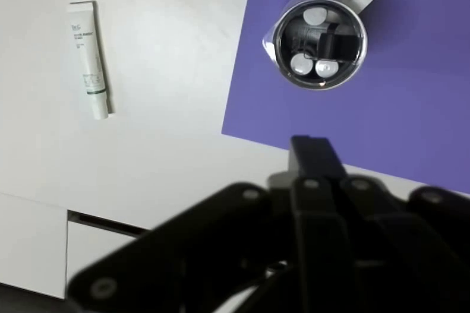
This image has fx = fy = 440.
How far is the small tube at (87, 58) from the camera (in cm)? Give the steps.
Actual size: about 14.1 cm
Opposite edges: (79, 3), (97, 118)
Size in the image = sqrt((97 - 79)^2 + (118 - 3)^2) = 116 px
Distance from the camera = focal length * actual size / size in the image = 440 * 14.1 / 116 = 53.5 cm
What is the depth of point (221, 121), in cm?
54.7
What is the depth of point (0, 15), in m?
0.54
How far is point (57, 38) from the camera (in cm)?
54.2
